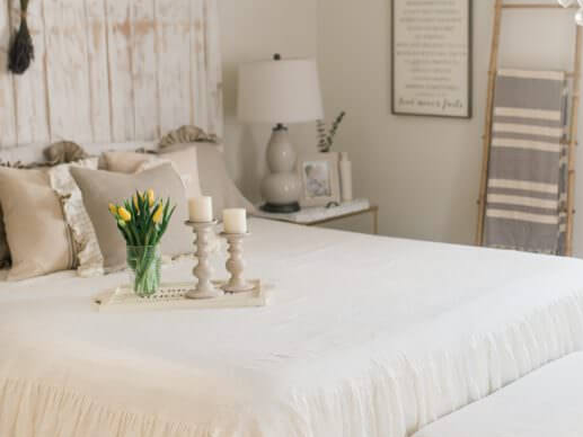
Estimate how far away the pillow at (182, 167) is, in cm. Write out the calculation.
Opposite edges: (179, 147), (189, 198)
Actual span ≈ 22.4 cm
Span in pixels = √((189 - 179)² + (198 - 147)²) = 52 px
Focal length ≈ 1080 px
Depth = focal length · actual span / span in pixels = 1080 · 22.4 / 52 = 465.2 cm
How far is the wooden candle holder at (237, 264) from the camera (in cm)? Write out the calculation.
Opposite edges: (237, 232), (236, 294)
Actual span ≈ 20.0 cm
Span in pixels = √((237 - 236)² + (294 - 232)²) = 62 px
Depth = focal length · actual span / span in pixels = 1080 · 20.0 / 62 = 348.4 cm
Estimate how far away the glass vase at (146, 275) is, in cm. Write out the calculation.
Opposite edges: (144, 245), (145, 298)
Actual span ≈ 16.7 cm
Span in pixels = √((145 - 144)² + (298 - 245)²) = 53 px
Depth = focal length · actual span / span in pixels = 1080 · 16.7 / 53 = 340.3 cm
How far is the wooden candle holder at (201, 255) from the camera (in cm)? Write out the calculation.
Opposite edges: (203, 221), (203, 300)
Actual span ≈ 24.9 cm
Span in pixels = 300 - 221 = 79 px
Depth = focal length · actual span / span in pixels = 1080 · 24.9 / 79 = 340.4 cm
